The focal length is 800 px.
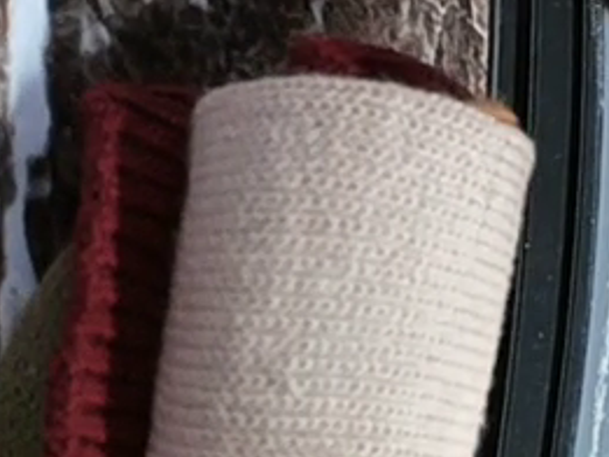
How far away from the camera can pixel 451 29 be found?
0.487 ft

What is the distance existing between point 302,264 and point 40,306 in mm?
33

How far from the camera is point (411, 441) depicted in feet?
0.247

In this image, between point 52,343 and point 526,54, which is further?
point 526,54

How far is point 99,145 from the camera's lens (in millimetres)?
85

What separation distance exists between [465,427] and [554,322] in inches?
4.42

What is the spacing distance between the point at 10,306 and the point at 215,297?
0.026 m

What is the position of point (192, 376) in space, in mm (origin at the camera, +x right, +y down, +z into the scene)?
(-11, 14, 76)

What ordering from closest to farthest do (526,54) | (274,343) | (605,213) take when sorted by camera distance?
(274,343) → (526,54) → (605,213)

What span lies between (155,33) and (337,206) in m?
0.039

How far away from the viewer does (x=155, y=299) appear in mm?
86

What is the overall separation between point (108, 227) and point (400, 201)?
0.031 meters

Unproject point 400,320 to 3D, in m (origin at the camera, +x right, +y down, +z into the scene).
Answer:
(0.009, 0.009, 0.076)

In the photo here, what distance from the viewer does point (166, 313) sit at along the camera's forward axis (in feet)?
0.282

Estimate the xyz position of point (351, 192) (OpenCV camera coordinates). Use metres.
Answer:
(0.004, -0.003, 0.076)

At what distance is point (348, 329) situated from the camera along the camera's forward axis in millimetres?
74

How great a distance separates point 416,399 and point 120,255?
1.35 inches

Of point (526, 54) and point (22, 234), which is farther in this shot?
point (526, 54)

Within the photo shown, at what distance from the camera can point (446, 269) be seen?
0.258ft

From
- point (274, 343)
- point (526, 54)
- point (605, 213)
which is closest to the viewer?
point (274, 343)

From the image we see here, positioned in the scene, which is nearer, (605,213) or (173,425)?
(173,425)

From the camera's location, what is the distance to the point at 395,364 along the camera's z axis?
7.5cm

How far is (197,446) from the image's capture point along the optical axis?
0.074 metres
